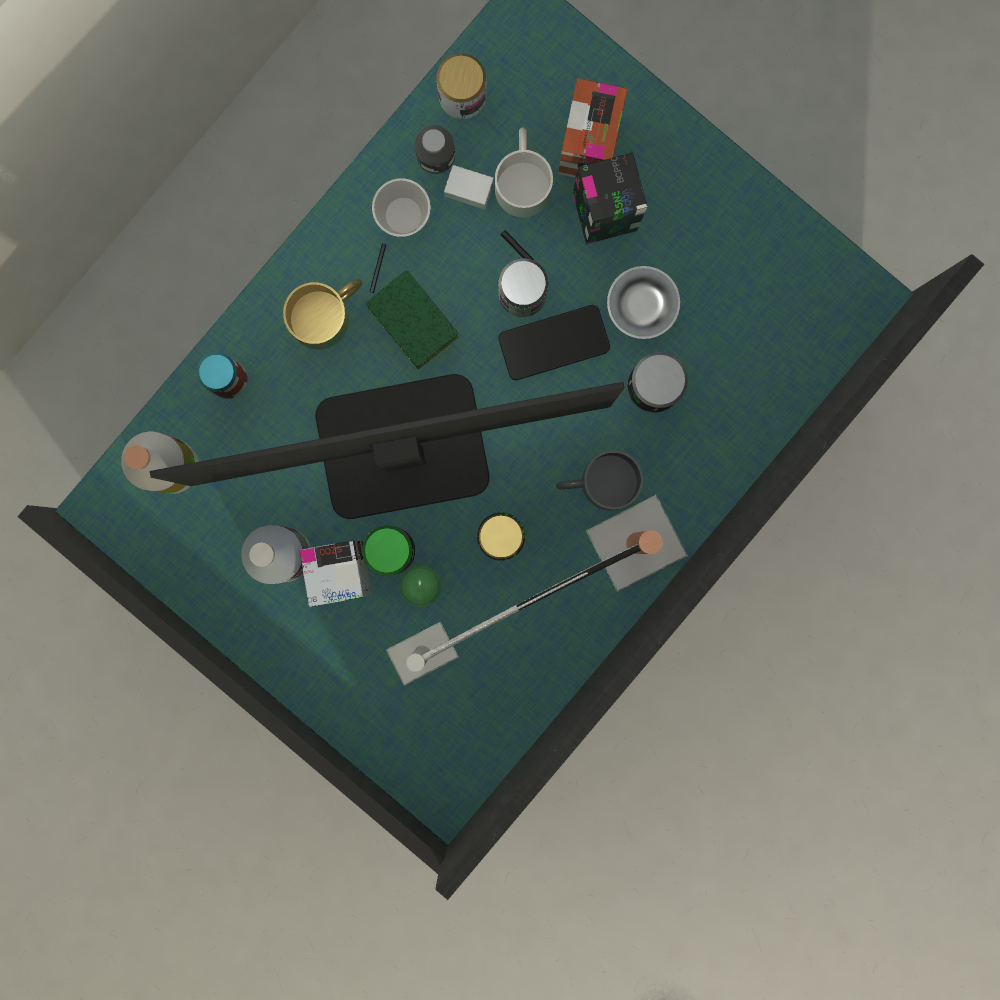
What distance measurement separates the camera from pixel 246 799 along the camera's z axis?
3.701m

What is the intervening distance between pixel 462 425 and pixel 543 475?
321 mm

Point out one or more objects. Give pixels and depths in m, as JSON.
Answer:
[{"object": "can", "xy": [221, 375], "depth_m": 2.969}]

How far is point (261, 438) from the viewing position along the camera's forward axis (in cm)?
310.1

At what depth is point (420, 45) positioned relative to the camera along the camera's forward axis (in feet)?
12.240

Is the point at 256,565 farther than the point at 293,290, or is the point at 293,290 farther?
the point at 293,290

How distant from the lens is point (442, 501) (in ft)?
10.141

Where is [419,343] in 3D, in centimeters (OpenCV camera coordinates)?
(-10.9, -21.3, 306.5)

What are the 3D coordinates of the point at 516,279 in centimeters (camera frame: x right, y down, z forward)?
(2.2, -29.2, 298.4)

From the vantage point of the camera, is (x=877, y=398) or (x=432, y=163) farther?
(x=877, y=398)

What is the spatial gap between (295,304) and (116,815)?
104.8cm

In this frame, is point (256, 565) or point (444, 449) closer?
point (256, 565)

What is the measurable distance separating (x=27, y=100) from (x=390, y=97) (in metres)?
1.002

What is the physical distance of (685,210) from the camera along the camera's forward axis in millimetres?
3109

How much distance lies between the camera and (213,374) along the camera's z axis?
9.741ft

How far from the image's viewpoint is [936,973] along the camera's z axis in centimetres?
369.5

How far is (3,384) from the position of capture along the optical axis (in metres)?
3.717

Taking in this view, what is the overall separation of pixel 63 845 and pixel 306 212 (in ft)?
3.655
